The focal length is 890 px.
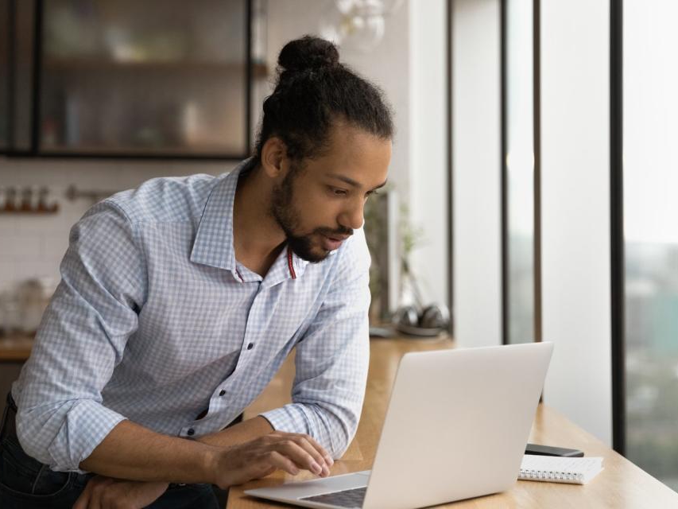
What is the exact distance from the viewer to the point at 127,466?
1.40 metres

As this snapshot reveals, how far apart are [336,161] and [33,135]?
2650mm

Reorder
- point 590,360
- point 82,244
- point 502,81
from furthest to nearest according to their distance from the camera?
point 502,81 → point 590,360 → point 82,244

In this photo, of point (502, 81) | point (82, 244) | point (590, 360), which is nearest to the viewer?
point (82, 244)

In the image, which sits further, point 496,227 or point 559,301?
point 496,227

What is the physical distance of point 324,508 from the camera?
124cm

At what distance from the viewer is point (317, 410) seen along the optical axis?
1.56m

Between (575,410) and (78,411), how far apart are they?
5.43 ft

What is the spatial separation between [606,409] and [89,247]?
1544 mm

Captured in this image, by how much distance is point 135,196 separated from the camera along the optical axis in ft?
5.03

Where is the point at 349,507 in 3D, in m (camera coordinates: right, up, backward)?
(0.01, -0.35, -1.23)

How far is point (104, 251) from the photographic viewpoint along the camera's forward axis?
56.8 inches

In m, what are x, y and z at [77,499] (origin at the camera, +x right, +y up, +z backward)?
(-0.46, -0.43, -1.58)

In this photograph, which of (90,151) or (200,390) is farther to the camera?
(90,151)

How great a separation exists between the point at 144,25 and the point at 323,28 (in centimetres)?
87

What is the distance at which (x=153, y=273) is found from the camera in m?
1.48

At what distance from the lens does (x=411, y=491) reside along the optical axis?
1242 millimetres

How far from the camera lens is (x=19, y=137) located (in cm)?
371

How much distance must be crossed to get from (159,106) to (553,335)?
200cm

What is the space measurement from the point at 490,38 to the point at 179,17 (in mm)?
1371

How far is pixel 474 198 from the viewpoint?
13.5 ft

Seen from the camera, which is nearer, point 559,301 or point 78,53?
point 559,301

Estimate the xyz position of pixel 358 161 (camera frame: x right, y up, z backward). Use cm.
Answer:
(3, 15, -143)
